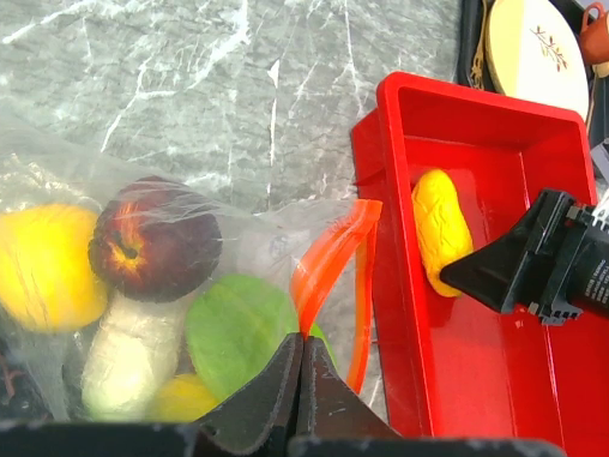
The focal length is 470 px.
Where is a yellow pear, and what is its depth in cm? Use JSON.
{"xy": [28, 254], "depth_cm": 24.5}
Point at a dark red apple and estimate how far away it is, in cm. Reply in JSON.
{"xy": [155, 245], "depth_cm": 26.0}
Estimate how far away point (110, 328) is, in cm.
26.6
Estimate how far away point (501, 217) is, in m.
0.542
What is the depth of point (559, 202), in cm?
34.1
